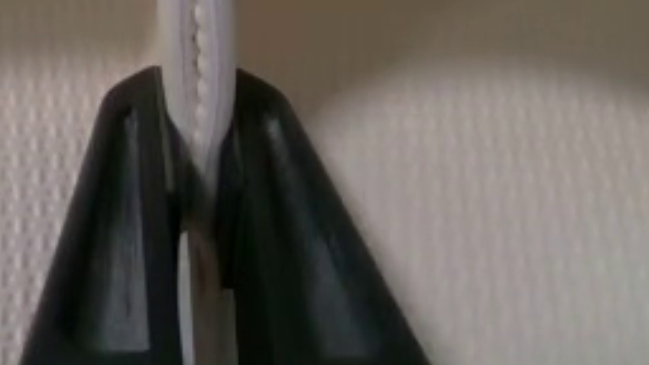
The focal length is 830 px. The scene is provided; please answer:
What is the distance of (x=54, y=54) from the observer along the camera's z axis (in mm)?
191

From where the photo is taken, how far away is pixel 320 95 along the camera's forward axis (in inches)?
7.55

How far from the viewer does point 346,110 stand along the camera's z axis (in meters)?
0.195

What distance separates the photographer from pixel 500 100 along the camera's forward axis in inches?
8.05

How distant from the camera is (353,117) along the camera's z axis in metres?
0.195

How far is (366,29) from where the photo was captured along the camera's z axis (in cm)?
19.3

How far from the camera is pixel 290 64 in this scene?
0.185 m

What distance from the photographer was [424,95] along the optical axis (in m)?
0.202
